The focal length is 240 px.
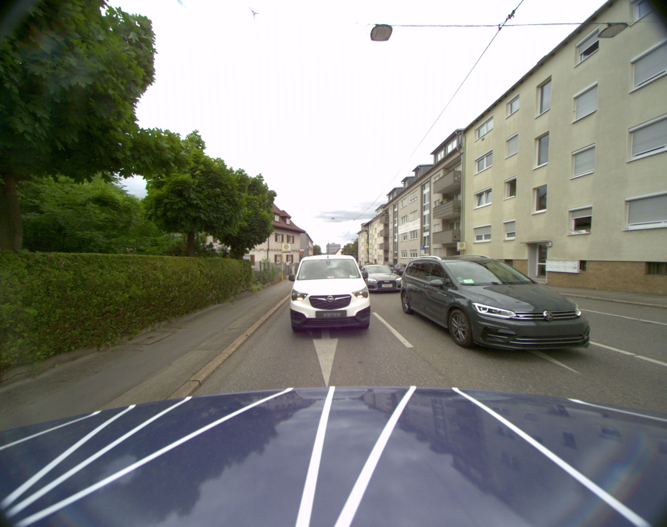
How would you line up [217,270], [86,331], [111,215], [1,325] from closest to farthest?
[1,325] → [86,331] → [217,270] → [111,215]

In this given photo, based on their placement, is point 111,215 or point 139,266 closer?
point 139,266

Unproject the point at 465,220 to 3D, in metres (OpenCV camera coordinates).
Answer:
(12.16, -3.91, 21.95)

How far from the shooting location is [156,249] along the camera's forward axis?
11911 millimetres

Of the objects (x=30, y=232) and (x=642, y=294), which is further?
(x=642, y=294)

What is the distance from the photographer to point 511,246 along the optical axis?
16.7 metres

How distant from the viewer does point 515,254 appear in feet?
53.3

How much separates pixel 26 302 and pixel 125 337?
1800 mm

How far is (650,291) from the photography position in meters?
9.58

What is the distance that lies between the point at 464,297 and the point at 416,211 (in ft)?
106

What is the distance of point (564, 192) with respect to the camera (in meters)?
13.0

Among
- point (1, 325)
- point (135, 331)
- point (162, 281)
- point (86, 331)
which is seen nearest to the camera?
point (1, 325)

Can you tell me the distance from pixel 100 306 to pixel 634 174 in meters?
18.1

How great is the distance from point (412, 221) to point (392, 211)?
11.3 meters

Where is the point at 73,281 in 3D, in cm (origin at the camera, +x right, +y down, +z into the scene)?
(-384, 27, 353)

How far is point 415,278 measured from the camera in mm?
6587

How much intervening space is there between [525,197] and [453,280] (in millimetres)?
14748

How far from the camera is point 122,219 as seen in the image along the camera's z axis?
9.75 metres

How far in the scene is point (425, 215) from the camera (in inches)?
1232

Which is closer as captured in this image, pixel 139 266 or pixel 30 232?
pixel 139 266

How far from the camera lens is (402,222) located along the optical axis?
40.4m

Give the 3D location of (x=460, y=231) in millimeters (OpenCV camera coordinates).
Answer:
(11949, -3015, 22534)

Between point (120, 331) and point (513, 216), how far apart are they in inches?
818
